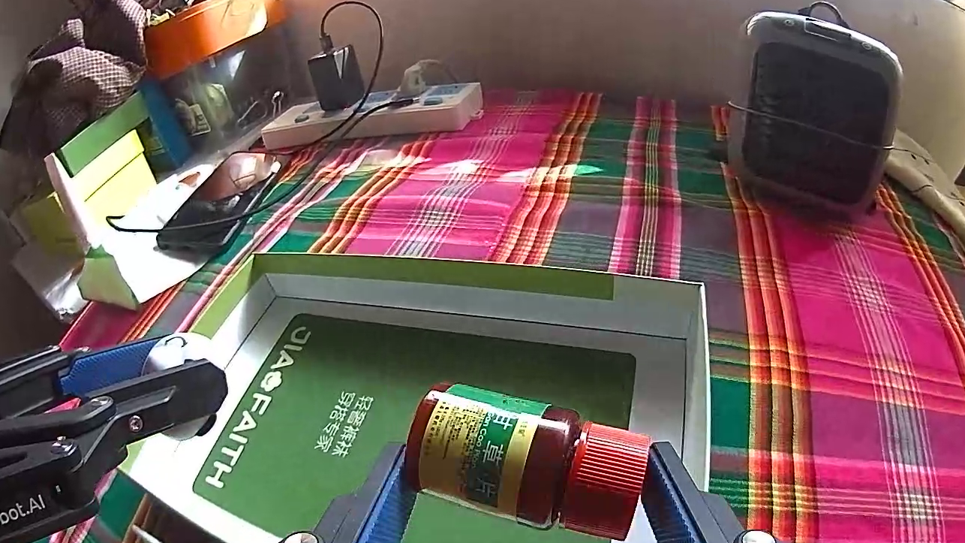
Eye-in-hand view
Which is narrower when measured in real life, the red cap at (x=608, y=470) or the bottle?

red cap

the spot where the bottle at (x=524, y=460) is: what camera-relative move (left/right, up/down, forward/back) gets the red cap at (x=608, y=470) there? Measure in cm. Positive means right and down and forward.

(-1.8, -0.2, 0.1)

